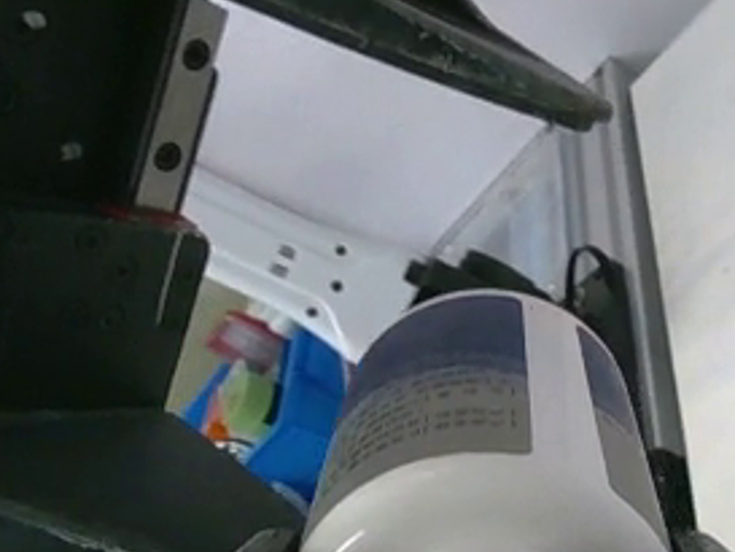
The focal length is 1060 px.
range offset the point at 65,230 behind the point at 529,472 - 8.1 cm.
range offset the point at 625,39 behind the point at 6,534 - 62.9 cm.
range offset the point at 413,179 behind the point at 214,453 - 71.1 cm.
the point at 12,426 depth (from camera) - 19.6 cm.
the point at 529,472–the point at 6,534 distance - 9.5 cm.
